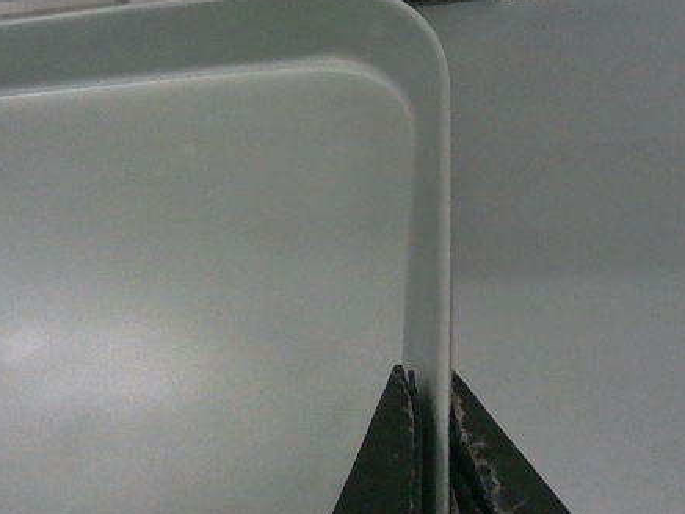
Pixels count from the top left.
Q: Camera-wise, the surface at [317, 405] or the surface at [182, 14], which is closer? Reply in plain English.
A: That's the surface at [317, 405].
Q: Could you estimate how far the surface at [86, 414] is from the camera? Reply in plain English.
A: The depth is 112 mm.
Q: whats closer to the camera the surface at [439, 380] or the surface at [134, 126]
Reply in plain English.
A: Pretty sure it's the surface at [439, 380].
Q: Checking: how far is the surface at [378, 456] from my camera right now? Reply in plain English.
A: About 77 mm.
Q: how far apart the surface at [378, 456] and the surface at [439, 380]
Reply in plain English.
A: Best guess: 17 mm.
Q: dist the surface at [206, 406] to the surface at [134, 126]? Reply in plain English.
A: approx 70 mm
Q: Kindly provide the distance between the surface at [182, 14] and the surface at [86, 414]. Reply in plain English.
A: It comes to 84 mm.
